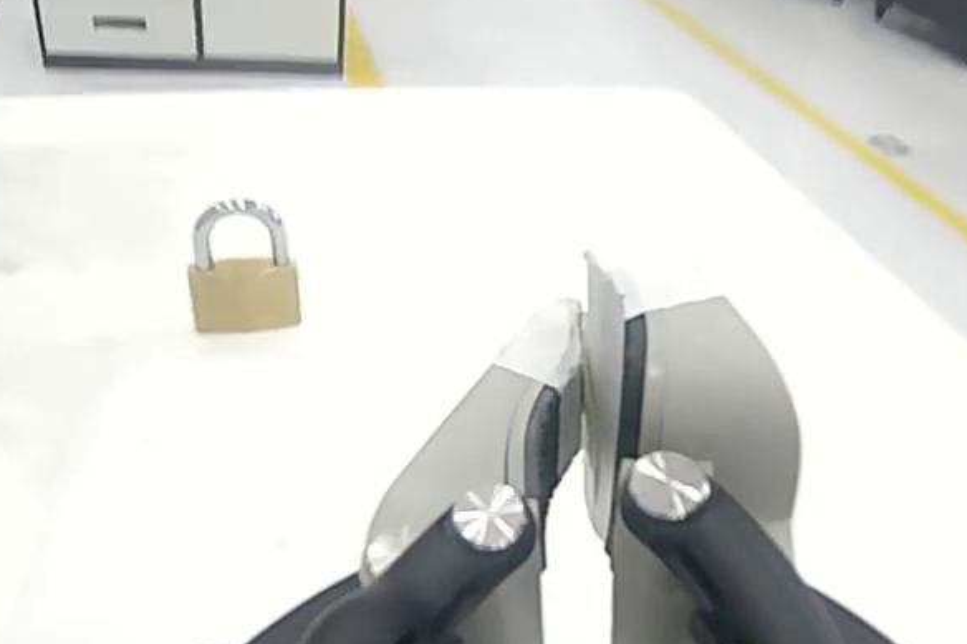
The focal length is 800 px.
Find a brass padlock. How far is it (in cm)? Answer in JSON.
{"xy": [235, 293], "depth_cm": 34.2}
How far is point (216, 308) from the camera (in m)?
0.342
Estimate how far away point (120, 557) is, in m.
0.248
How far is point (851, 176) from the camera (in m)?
2.444
